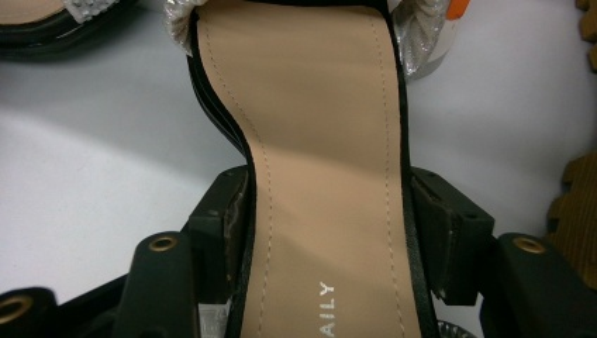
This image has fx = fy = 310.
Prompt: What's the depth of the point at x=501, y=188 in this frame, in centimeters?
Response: 12.7 centimeters

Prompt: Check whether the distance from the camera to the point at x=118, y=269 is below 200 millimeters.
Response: yes

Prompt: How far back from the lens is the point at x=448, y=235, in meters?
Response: 0.070 meters

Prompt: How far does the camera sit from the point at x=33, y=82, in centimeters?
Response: 15.2 centimeters

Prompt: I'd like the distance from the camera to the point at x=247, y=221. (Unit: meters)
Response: 0.082 meters

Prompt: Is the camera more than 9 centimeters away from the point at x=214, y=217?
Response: no

